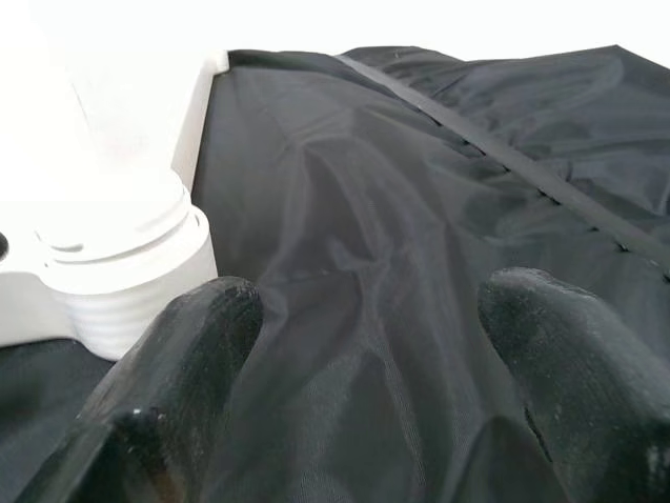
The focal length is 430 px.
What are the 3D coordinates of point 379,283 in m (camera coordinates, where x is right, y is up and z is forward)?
(0.017, -0.012, 0.163)

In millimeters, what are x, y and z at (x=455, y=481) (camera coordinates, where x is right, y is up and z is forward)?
(31, -58, 108)

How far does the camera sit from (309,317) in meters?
0.150

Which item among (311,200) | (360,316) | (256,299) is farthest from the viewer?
(311,200)

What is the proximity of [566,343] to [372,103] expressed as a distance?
0.876 feet

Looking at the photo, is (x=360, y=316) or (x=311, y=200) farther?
(x=311, y=200)

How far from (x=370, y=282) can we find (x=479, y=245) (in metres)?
0.048

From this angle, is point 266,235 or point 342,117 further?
point 342,117

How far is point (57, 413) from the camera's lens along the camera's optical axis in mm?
123

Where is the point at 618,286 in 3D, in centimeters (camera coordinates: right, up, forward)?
(10.0, -1.2, 14.8)

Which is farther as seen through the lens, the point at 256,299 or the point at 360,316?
the point at 360,316

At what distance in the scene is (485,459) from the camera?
11.2 cm

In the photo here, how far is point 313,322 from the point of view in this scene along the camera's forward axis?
0.148m

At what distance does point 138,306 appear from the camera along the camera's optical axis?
0.119 metres

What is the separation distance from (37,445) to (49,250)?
53 mm

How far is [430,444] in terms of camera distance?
0.373 feet

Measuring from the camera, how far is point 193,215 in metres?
0.131

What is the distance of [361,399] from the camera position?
124mm

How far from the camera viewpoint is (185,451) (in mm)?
64

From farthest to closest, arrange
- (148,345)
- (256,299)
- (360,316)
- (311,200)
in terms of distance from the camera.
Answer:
(311,200), (360,316), (256,299), (148,345)

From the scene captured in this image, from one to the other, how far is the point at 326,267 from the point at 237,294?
0.274 feet

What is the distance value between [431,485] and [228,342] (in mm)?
67

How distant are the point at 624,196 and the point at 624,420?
0.165 metres
